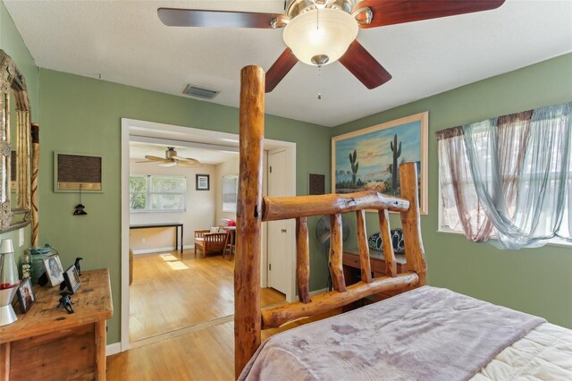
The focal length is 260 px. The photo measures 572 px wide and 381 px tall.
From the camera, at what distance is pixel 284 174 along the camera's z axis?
359 cm

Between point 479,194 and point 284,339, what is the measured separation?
2.15 metres

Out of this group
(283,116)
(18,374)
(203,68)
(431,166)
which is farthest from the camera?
(283,116)

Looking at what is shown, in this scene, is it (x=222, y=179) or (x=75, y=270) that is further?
(x=222, y=179)

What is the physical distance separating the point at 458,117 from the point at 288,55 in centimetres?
192

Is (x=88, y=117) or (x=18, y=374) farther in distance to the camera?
(x=88, y=117)

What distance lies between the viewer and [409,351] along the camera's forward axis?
926mm

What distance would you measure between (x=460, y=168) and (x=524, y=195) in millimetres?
506

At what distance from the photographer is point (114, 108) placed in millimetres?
2355

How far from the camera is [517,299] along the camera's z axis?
6.77 ft

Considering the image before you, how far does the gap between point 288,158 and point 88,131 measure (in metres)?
2.15

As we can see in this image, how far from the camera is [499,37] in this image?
1.70m

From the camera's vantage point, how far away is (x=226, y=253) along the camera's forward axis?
5918mm

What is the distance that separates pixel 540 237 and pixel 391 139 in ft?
5.16

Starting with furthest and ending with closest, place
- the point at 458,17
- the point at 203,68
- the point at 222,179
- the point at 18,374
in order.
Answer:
the point at 222,179, the point at 203,68, the point at 458,17, the point at 18,374

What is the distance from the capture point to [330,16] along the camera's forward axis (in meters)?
1.05

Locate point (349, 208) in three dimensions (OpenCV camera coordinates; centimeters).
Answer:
(32, 9, 129)

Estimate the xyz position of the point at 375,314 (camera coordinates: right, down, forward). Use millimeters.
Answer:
(412, 568, 1198)

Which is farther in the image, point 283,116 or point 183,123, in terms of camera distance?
point 283,116

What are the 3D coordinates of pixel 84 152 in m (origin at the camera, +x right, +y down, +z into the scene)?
(-1.72, -0.32, 2.23)

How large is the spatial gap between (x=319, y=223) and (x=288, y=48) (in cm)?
231

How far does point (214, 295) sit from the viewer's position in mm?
3572

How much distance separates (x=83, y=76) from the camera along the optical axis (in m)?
2.23
